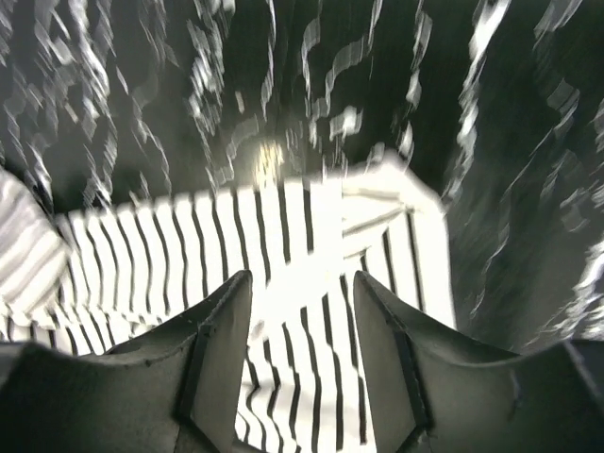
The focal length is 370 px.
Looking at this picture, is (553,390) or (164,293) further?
(164,293)

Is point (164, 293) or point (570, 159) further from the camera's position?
point (164, 293)

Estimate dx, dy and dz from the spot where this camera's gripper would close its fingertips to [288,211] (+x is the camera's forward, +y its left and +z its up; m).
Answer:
(0.136, 0.012, 0.034)

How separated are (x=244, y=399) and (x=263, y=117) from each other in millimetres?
228

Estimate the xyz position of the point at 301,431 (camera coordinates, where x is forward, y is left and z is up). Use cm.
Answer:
(29.6, 0.3, -16.2)

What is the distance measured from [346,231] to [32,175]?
0.975 feet

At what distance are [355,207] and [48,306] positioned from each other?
1.002 ft

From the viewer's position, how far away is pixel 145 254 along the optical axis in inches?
12.82

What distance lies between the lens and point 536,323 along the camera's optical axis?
0.258 metres

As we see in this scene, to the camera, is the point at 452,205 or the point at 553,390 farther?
the point at 452,205

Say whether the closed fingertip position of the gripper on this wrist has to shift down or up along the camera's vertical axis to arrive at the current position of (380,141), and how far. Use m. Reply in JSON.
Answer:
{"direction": "up", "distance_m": 0.082}

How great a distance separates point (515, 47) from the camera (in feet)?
0.741

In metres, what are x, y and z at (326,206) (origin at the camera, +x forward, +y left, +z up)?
(0.277, -0.015, 0.018)

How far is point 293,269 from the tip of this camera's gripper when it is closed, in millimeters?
146

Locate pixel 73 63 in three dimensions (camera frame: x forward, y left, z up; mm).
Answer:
(304, 194, 139)

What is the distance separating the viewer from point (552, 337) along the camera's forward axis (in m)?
0.257

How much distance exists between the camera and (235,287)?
0.122 meters

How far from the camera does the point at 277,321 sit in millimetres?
307

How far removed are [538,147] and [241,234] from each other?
0.219 metres

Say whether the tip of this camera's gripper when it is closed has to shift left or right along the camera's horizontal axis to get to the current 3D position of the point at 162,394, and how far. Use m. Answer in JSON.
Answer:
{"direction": "left", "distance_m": 0.021}

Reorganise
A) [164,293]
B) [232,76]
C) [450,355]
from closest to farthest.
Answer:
1. [450,355]
2. [232,76]
3. [164,293]

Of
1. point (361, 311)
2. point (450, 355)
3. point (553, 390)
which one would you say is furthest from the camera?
point (361, 311)

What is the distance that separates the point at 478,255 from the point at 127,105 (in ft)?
0.971

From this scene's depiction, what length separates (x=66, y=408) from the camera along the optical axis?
41 millimetres

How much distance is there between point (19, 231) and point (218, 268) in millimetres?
188

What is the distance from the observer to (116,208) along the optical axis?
32.4cm

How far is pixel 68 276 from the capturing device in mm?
354
